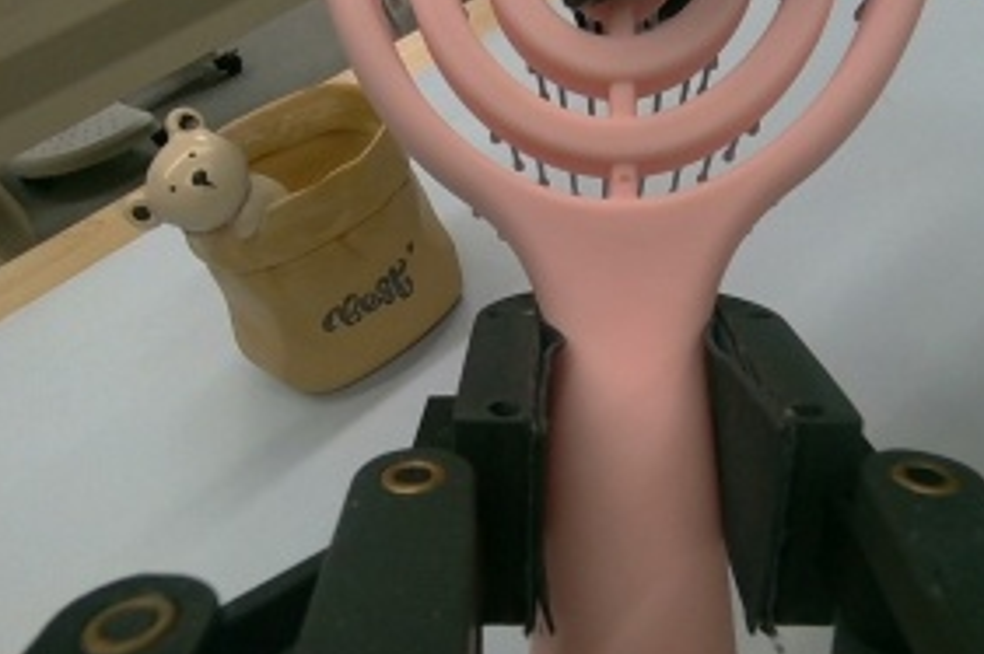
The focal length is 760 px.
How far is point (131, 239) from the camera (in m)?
0.416
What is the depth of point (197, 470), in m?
0.262
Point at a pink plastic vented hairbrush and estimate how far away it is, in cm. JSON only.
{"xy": [618, 218], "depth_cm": 8.4}
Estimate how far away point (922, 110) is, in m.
0.300
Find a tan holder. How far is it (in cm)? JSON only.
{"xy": [337, 281], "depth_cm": 24.0}
